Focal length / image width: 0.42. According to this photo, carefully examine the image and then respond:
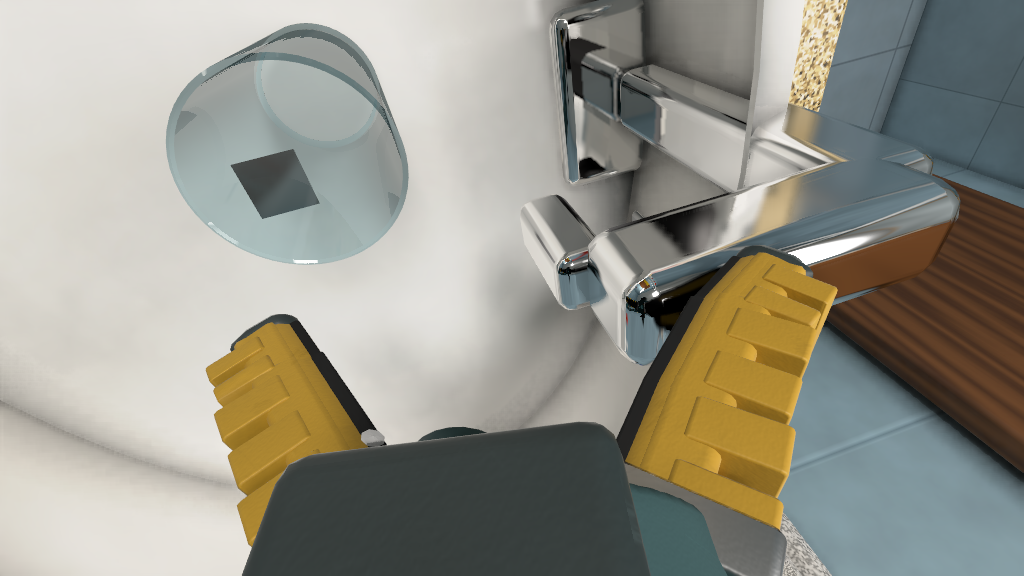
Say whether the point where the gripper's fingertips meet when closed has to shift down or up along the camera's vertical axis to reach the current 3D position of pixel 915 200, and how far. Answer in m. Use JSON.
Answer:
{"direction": "up", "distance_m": 0.034}

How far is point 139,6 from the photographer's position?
20.4 centimetres

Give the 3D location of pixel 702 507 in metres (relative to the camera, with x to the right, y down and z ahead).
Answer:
(0.028, 0.032, 0.066)

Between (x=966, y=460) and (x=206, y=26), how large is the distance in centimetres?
111.1

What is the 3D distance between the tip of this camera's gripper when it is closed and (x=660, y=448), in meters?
0.06

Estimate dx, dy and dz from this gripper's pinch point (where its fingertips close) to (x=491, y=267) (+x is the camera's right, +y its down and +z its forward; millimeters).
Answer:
(-15, -24, 211)

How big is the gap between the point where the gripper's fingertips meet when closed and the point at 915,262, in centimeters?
12.6

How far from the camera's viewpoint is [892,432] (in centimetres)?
79.1

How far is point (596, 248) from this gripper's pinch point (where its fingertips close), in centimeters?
3.5

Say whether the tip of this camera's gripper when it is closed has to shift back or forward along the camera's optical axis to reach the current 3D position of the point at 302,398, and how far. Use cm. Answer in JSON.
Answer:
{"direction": "back", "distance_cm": 3.2}

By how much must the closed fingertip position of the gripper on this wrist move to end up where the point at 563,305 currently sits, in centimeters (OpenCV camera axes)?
(1.8, -0.3, 2.4)

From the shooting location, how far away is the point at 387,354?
36.3 cm

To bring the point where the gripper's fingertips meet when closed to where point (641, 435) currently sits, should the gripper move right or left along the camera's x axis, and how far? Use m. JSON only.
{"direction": "right", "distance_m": 0.023}

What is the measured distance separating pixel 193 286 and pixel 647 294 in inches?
11.47

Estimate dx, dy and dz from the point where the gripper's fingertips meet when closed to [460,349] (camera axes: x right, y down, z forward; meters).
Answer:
(-0.044, 0.043, 0.251)

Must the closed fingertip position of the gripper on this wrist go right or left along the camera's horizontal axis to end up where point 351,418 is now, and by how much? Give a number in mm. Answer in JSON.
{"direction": "left", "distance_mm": 34}

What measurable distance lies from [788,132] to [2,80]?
1.124 ft

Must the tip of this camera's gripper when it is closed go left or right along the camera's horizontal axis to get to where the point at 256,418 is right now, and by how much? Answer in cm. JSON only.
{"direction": "left", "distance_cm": 5.4}

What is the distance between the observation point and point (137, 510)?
0.33 meters

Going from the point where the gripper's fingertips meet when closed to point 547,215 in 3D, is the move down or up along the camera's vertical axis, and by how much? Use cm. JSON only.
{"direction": "up", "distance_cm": 3.5}
